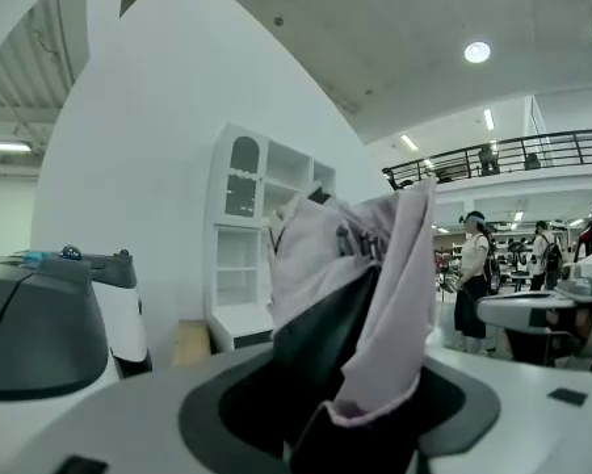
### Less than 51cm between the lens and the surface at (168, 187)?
No

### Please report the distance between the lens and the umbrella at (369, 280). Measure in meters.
0.08m

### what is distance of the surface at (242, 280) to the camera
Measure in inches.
56in

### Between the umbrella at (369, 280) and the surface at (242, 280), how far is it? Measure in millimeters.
1428mm

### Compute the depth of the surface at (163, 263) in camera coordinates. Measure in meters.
1.14m

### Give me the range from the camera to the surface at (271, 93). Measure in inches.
62in

